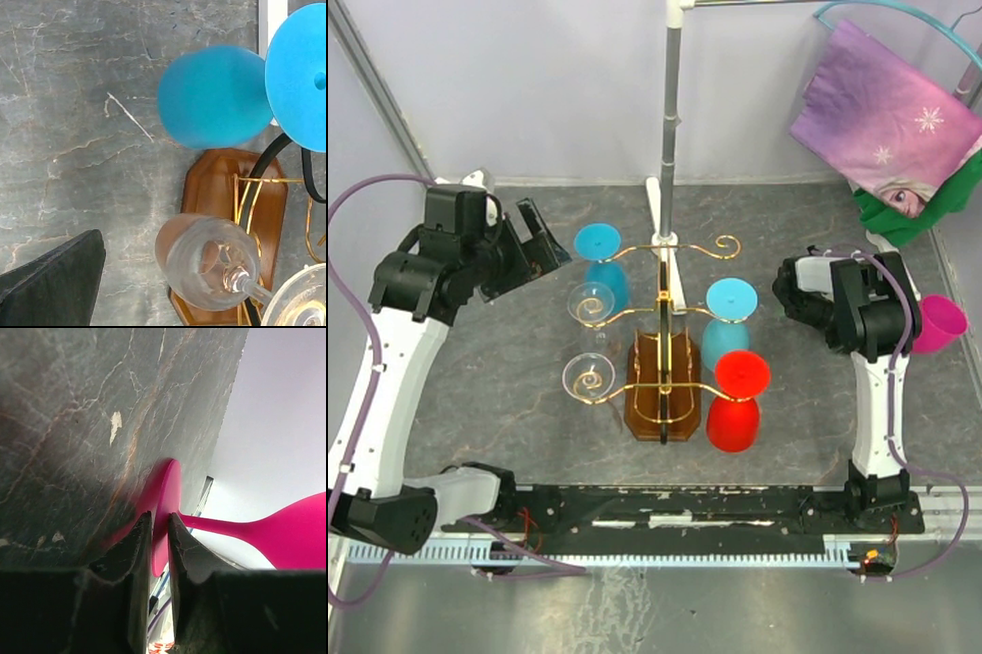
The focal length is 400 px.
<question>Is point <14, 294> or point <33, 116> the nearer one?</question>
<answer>The nearer to the camera, of point <14, 294> and point <33, 116>, is point <14, 294>.</answer>
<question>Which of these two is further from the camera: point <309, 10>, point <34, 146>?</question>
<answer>Of point <309, 10> and point <34, 146>, the camera is farther from point <34, 146>.</answer>
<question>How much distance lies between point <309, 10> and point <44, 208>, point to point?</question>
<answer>The distance from point <309, 10> to point <44, 208> is 31.3 centimetres.</answer>
